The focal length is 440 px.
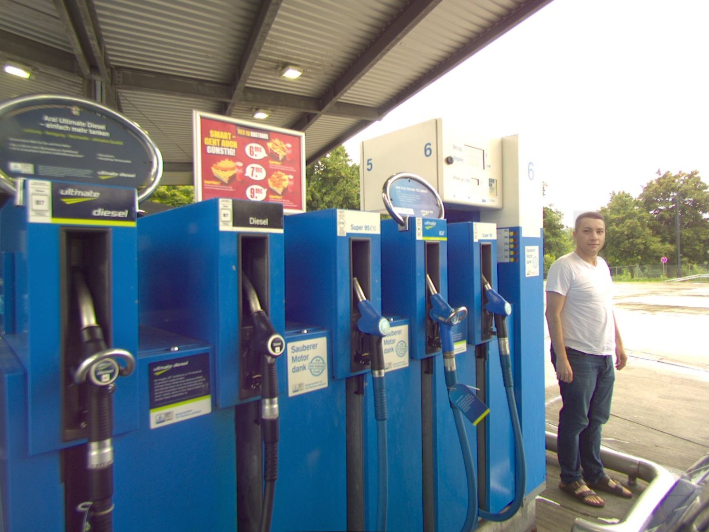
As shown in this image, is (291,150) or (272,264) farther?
(272,264)

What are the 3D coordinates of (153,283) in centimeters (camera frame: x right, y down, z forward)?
(-99, 8, 213)

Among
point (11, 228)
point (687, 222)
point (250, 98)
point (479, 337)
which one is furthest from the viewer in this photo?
point (687, 222)

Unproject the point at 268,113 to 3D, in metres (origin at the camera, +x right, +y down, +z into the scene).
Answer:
(-0.31, -0.53, 1.56)

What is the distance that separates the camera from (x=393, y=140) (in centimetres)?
209

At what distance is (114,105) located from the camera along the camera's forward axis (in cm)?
99

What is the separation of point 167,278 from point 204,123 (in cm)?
100

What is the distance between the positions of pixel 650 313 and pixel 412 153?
14.7 meters

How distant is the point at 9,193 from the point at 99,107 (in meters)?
1.22

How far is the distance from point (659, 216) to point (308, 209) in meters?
60.7

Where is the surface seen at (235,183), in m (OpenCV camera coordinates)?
(-0.38, -0.26, 1.40)

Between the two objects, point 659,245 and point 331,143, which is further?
point 659,245

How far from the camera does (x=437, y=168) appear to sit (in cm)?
188

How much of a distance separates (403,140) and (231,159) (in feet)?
3.37

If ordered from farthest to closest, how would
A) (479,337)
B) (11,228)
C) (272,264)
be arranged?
(272,264) → (479,337) → (11,228)

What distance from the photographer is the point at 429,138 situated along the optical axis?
191cm

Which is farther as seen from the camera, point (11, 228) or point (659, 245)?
point (659, 245)

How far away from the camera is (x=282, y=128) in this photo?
1.62 m

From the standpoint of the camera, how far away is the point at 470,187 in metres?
1.78

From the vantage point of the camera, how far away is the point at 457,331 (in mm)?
9820

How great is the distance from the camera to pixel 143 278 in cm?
223

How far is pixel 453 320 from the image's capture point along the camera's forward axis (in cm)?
1167

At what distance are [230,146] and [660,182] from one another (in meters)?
63.0
